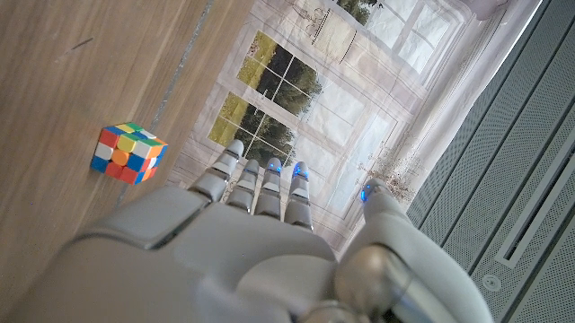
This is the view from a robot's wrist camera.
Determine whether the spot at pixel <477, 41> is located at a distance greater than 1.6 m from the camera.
nope
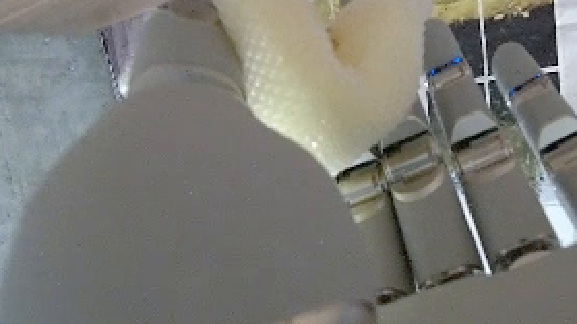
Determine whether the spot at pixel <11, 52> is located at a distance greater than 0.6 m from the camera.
yep
